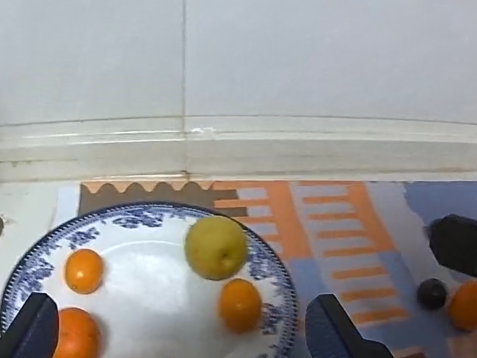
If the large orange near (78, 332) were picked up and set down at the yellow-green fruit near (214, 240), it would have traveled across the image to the right.
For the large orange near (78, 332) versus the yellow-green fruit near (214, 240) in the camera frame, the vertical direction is down.
